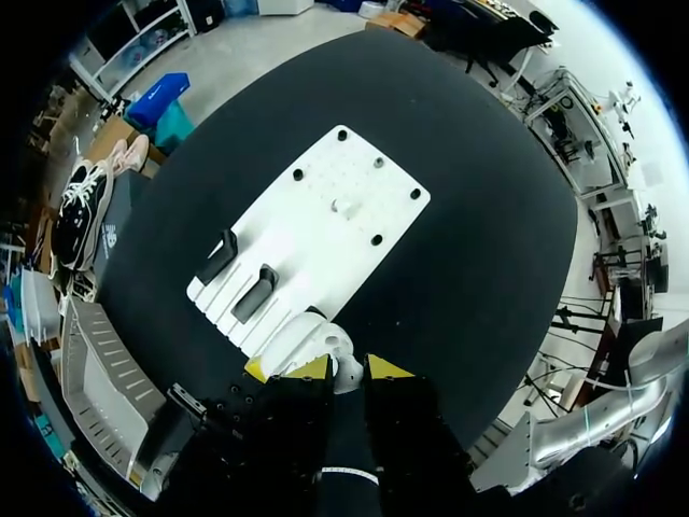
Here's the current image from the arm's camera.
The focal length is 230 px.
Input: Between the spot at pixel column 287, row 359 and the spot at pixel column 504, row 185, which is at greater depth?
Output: The spot at pixel column 504, row 185
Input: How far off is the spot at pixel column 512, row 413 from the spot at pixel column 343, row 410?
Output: Approx. 177.9 centimeters
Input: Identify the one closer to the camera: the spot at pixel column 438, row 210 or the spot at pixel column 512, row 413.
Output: The spot at pixel column 438, row 210
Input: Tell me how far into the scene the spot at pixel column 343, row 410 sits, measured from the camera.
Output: Approx. 25.4 centimeters
